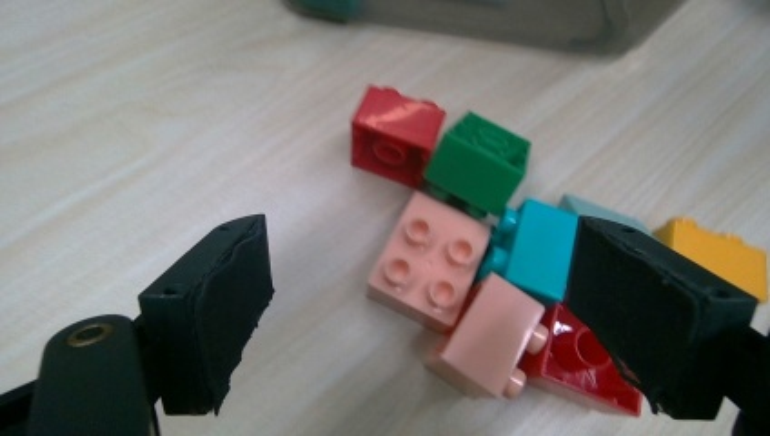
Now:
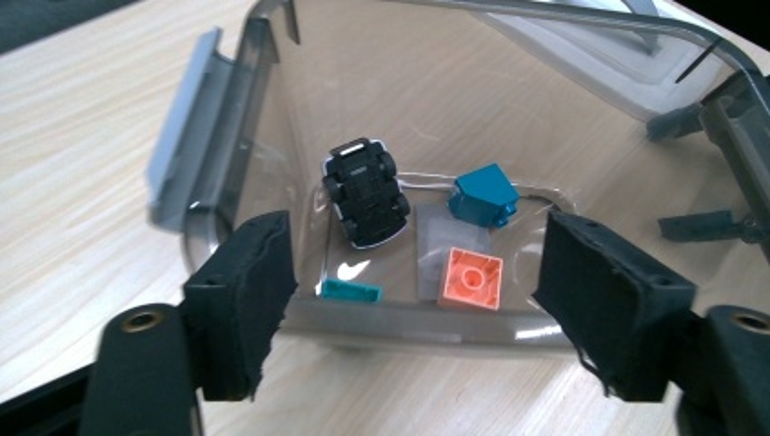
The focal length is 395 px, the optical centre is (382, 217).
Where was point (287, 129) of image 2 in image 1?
out of view
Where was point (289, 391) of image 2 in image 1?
[260, 53]
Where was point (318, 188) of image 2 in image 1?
out of view
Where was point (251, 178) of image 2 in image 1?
out of view
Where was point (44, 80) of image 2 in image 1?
out of view
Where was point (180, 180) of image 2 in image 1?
out of view
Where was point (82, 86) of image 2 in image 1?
out of view
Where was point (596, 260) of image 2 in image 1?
on the gripper
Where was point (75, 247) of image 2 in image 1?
out of view
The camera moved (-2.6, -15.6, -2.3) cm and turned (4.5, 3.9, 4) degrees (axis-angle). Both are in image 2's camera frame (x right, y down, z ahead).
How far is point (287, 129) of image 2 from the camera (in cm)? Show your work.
Match in image 1: out of view, so can't triangulate
Estimated depth: about 21.0 cm
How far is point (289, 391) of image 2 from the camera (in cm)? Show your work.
Match in image 1: (260, 53)
Lens distortion: small
With the camera's turn undone = (260, 53) rotated by (-4.5, -3.9, -4) degrees = (224, 94)
Disparity in y = 94 - 391 = -297 px
Pixels from centre = 94 - 217 = -123 px
Depth = (focal length * move down - pixels from centre * move ahead) / disparity = (395 * (-15.6) - (-123) * (-2.3)) / (-297) = (-6162 - 282.9) / (-297) = -6444.9 / (-297) = 21.7 cm
